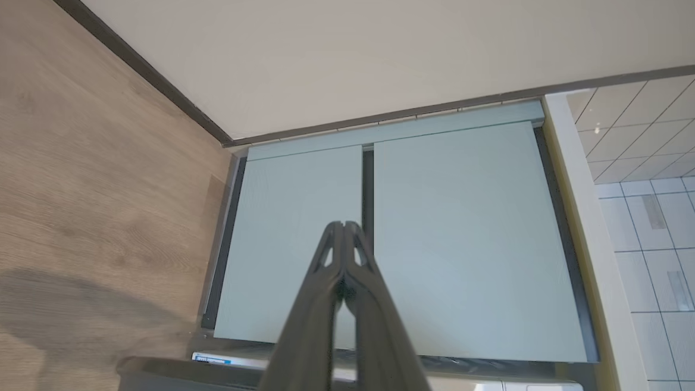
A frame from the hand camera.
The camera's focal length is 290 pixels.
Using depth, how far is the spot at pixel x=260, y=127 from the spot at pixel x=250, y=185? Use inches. 7.0 inches.
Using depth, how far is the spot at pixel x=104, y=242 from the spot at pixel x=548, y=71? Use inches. 38.4 inches.
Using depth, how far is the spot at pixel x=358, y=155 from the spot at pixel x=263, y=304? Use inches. 16.9 inches.
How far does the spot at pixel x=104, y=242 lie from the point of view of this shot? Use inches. 22.4 inches.
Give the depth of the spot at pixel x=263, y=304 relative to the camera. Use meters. 0.682 meters.
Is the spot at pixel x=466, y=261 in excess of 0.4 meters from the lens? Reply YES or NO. YES.
